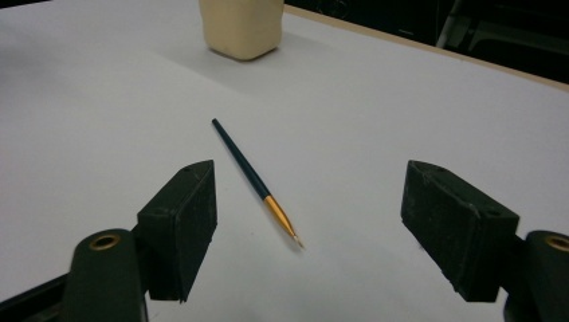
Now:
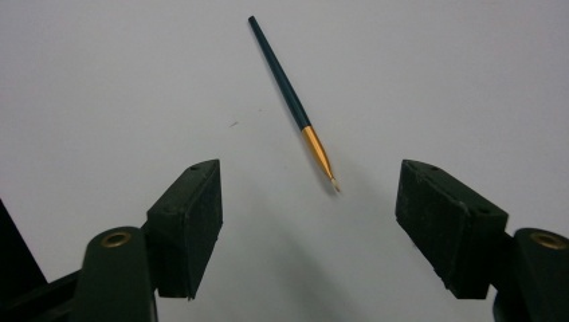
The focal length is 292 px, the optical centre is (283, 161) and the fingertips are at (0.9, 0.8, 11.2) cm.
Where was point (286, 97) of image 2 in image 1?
[247, 174]
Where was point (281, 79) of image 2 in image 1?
[242, 162]
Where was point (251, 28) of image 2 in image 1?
[214, 128]
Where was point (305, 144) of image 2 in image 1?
[267, 211]
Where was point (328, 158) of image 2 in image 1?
[288, 220]
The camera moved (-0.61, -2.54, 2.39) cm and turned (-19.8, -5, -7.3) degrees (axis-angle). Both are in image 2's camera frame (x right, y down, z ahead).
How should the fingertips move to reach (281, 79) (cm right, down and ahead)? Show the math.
Same point in image 1: (242, 162)
Lens distortion: small
Corrected for the turn = (242, 162) rotated by (19.8, 5, 7.3) degrees = (273, 54)
Shift in y = 54 - 79 = -25 px
Pixels from centre = 54 - 161 = -107 px
Depth = (focal length * move down - pixels from centre * move ahead) / shift = (292 * (-2.54) - (-107) * 2.39) / (-25) = (-741.68 - (-255.73)) / (-25) = -485.95 / (-25) = 19.4 cm
Right of the camera = (x - centre x) * depth / focal length = (281 - 283) * 19.4 / 292 = -0.1 cm
Down from the camera = (y - centre y) * depth / focal length = (79 - 161) * 19.4 / 292 = -5.4 cm
From the fingertips = (right, down, depth) - fingertips = (-0.1, -5.4, 19.4) - (0.9, 0.8, 11.2) = (-1.0, -6.2, 8.2) cm
Between the fingers? no
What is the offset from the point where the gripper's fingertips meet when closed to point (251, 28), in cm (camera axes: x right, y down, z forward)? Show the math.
Same point in image 1: (214, 128)
Lens distortion: small
Corrected for the turn = (214, 128) rotated by (19.8, 5, 7.3) degrees = (246, 11)
Shift in y = 11 - 28 = -17 px
Pixels from centre = 11 - 161 = -150 px
Depth = (focal length * move down - pixels from centre * move ahead) / shift = (292 * (-2.54) - (-150) * 2.39) / (-17) = (-741.68 - (-358.5)) / (-17) = -383.18 / (-17) = 22.5 cm
Right of the camera = (x - centre x) * depth / focal length = (251 - 283) * 22.5 / 292 = -2.5 cm
Down from the camera = (y - centre y) * depth / focal length = (28 - 161) * 22.5 / 292 = -10.2 cm
From the fingertips = (right, down, depth) - fingertips = (-2.5, -10.2, 22.5) - (0.9, 0.8, 11.2) = (-3.4, -11.0, 11.3) cm
Between the fingers? no
